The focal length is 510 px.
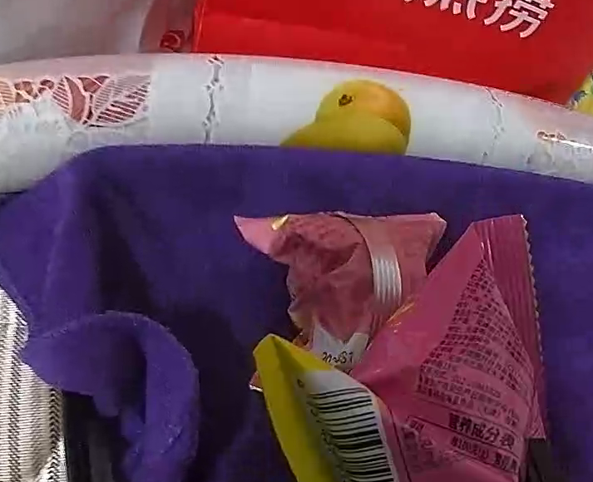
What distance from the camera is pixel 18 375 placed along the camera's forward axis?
6.32 inches

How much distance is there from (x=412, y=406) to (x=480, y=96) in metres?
0.168

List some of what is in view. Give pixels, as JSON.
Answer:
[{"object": "pink snack packet", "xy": [448, 410]}]

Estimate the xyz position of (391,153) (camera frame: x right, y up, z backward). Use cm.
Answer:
(3.8, 3.7, -20.8)

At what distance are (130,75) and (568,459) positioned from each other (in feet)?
0.759

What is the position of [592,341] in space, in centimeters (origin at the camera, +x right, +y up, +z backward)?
(14.5, -4.8, -21.8)

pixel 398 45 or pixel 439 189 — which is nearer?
pixel 439 189

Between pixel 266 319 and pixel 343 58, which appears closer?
pixel 266 319

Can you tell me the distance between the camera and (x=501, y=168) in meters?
0.225

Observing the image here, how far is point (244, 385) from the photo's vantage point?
17.0 cm

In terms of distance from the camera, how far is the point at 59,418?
0.156 m

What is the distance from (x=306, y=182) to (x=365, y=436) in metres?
0.126

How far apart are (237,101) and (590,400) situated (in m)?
0.200

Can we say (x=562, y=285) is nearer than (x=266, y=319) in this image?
No

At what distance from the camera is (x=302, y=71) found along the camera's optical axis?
0.633ft

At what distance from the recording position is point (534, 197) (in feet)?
0.764

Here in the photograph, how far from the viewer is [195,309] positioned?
181mm

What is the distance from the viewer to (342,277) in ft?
0.501
